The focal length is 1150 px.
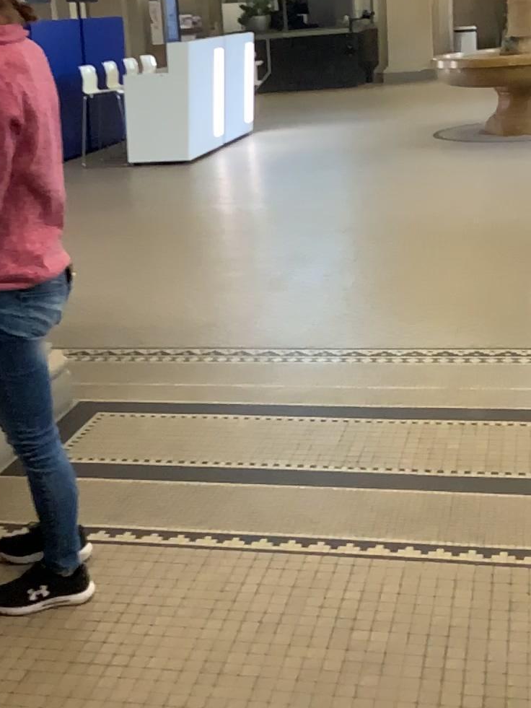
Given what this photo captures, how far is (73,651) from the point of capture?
8.84ft

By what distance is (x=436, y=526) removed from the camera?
10.5ft

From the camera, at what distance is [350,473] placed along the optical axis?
11.9 feet

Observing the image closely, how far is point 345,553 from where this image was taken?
10.2 feet

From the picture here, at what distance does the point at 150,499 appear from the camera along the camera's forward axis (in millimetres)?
3512

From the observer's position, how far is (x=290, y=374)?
14.8 ft

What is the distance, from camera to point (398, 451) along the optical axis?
3.74 metres
